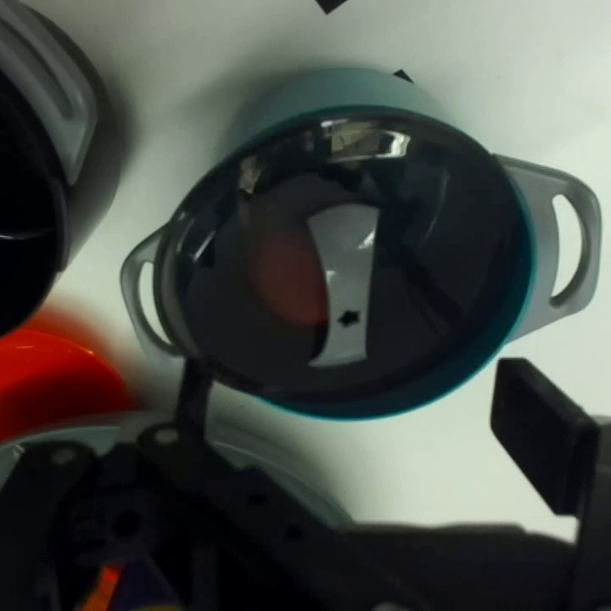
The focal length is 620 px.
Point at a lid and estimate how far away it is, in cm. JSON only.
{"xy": [344, 266], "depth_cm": 18.5}
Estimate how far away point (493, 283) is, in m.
0.197
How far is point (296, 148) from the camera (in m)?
0.173
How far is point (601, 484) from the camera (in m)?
0.097
